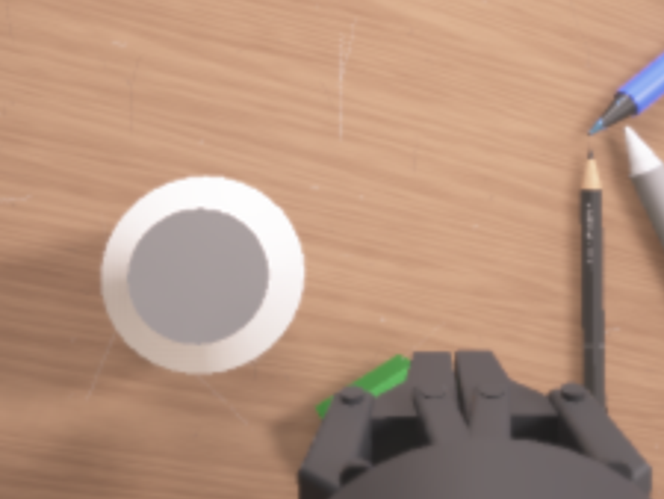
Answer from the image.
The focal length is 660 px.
### depth check: the bottle near x=202, y=276 vs the pencil near x=591, y=284, which is farther
The pencil.

### Say which is more distant from the camera: the point at x=128, y=219 or the point at x=45, y=16.
The point at x=45, y=16.

### Give the 3D distance separating the bottle near x=202, y=276 and the pencil near x=591, y=284.
About 18.7 cm.

### Find the depth of the point at x=246, y=101.
About 26.4 cm.

### Give the depth of the point at x=544, y=84 relative to the camera.
About 28.3 cm.

### How far does the point at x=246, y=101 sit from the point at x=163, y=116?
About 3.2 cm.

### distance camera the point at x=163, y=116
About 25.9 cm.

